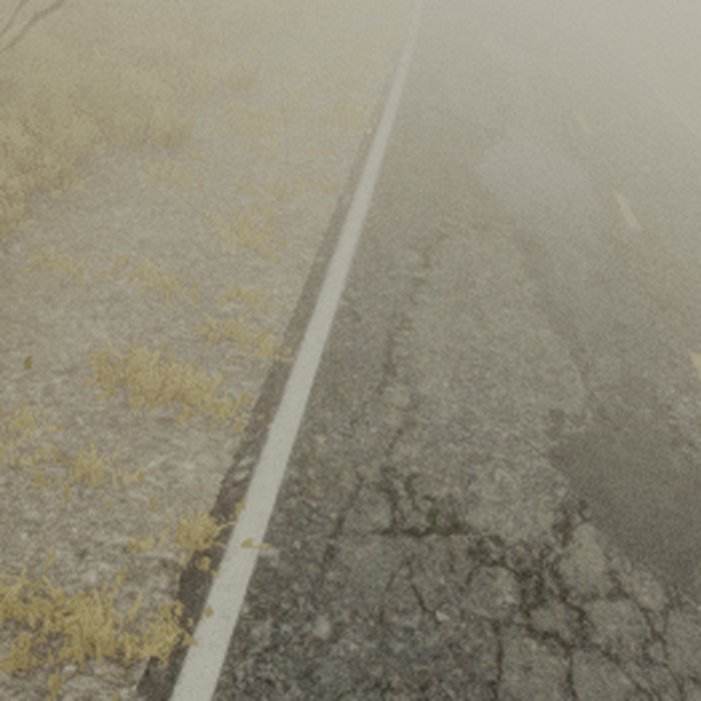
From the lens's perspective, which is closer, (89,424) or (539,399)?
(89,424)

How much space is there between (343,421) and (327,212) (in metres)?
3.97

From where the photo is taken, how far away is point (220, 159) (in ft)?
33.2

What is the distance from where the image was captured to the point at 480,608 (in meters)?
4.74

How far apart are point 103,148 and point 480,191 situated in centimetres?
443

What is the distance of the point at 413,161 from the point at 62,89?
4277 mm

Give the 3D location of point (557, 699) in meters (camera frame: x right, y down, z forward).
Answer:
(1.06, 1.76, 4.29)

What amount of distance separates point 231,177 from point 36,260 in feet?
9.75

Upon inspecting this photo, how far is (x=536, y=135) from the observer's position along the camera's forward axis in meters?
14.2

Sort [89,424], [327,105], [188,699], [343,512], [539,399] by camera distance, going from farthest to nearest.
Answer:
[327,105]
[539,399]
[89,424]
[343,512]
[188,699]

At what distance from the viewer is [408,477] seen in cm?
561

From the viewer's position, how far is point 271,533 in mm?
5002

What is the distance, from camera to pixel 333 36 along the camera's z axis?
17.2 metres

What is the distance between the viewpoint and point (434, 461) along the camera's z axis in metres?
5.80

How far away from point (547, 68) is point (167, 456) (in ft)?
58.1

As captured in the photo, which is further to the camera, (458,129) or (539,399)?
(458,129)

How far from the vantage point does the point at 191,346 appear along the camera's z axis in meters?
6.72

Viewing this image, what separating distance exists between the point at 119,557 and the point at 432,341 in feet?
10.6

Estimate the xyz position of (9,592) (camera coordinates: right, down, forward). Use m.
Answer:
(-1.50, 1.09, 4.35)

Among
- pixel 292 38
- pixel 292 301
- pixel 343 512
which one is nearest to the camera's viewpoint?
pixel 343 512

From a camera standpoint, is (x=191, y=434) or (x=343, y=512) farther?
(x=191, y=434)

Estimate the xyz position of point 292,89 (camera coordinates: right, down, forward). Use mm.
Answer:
(-785, -3920, 12995)

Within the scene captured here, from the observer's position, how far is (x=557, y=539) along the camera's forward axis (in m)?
5.34
